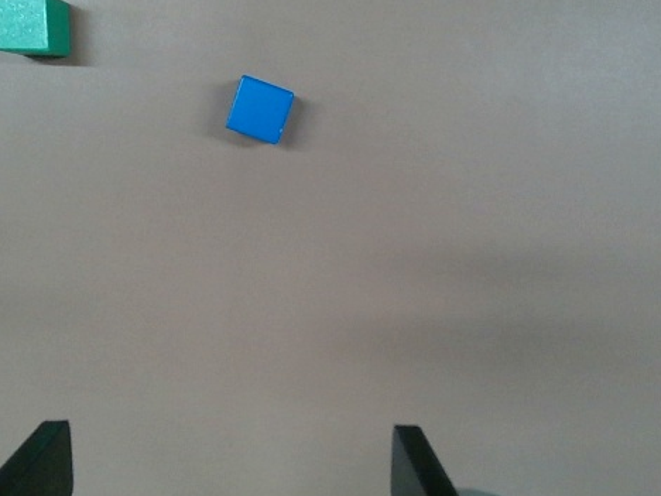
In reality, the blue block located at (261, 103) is 5 centimeters wide.
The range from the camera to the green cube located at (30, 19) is 48 centimeters.
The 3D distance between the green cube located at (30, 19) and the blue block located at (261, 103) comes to 22 centimeters.
